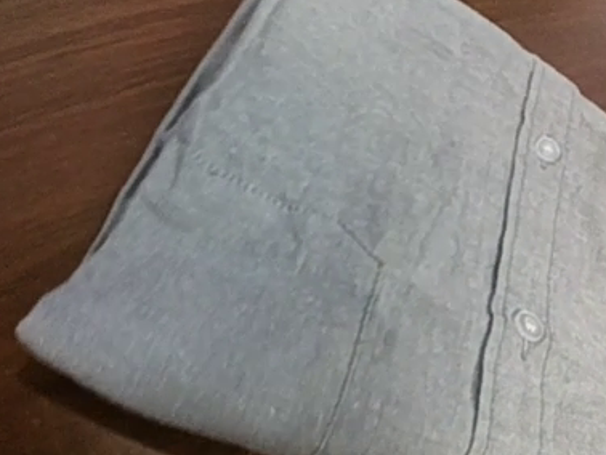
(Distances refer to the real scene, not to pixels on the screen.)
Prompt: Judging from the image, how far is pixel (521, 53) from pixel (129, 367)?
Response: Roughly 0.213 m

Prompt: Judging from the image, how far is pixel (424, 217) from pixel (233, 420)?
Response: Roughly 0.093 m

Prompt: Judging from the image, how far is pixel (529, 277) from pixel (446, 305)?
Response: Roughly 0.041 m

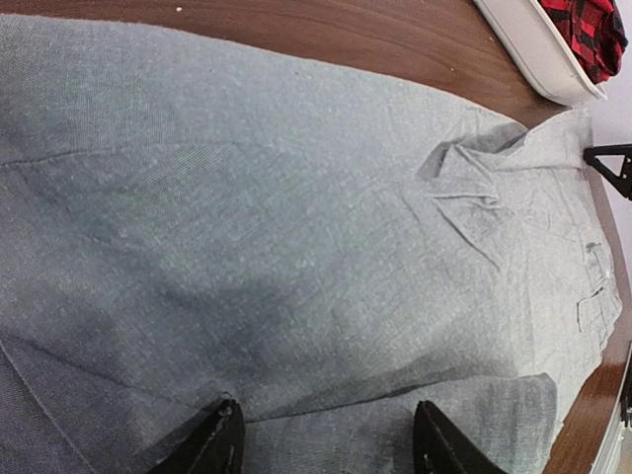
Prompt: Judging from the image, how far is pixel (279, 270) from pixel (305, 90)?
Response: Roughly 0.072 m

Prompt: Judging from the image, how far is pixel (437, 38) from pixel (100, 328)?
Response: Roughly 0.309 m

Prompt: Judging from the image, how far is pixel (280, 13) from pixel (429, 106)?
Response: Roughly 0.098 m

